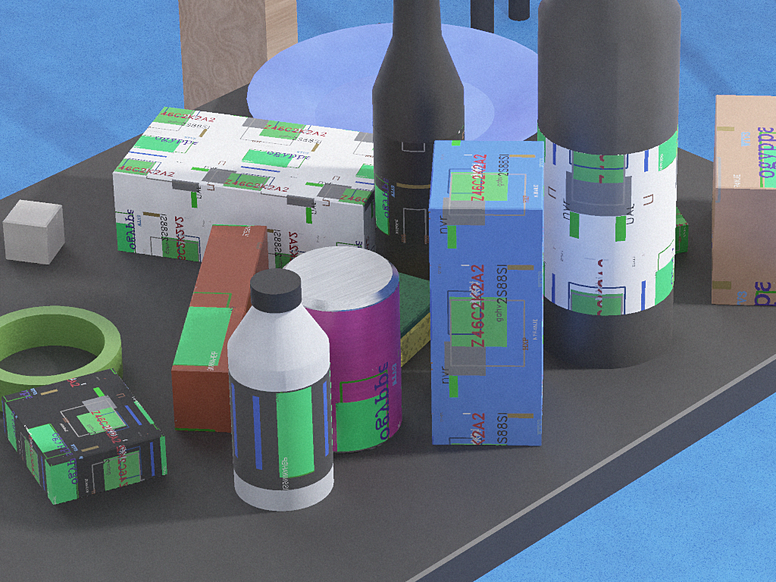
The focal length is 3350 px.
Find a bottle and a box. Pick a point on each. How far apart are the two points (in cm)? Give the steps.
Bottle: pixel (280, 398), depth ≈ 197.1 cm
Box: pixel (486, 292), depth ≈ 201.1 cm
Gap in the image plane ≈ 13.7 cm
Depth gap = 201.1 − 197.1 = 4.0 cm
Straight-line distance = √(gap in the image plane² + depth gap²) = √(13.7² + 4.0²) = 14.3 cm
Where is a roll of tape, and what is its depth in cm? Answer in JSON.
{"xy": [57, 333], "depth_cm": 217.5}
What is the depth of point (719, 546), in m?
3.35
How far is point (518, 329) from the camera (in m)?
2.02
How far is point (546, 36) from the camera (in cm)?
204.8
